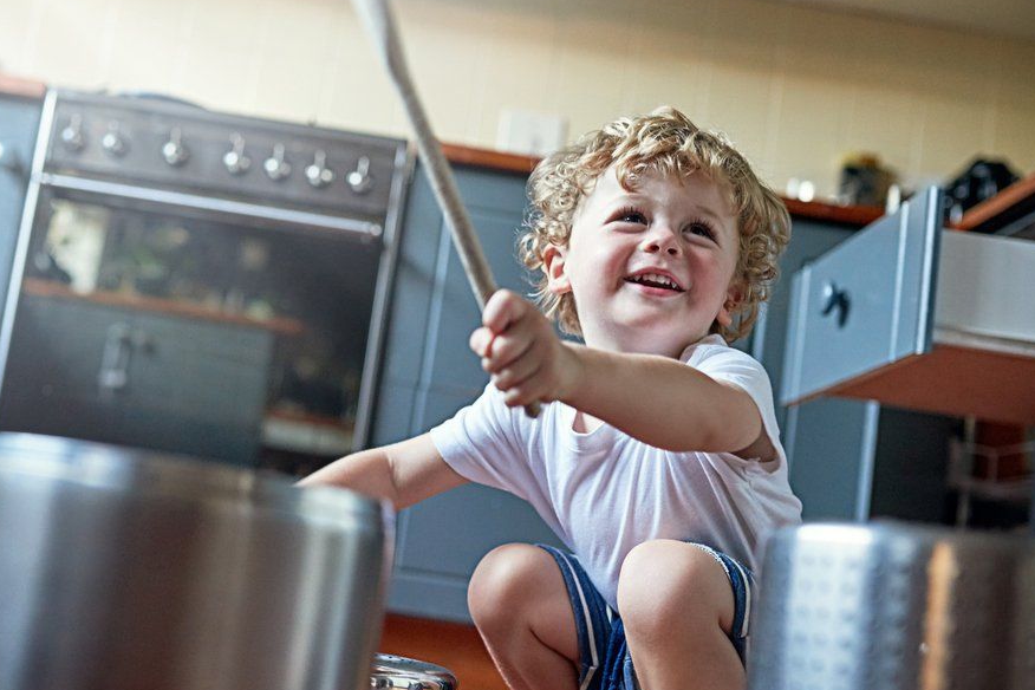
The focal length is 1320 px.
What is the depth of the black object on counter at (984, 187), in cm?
220.1
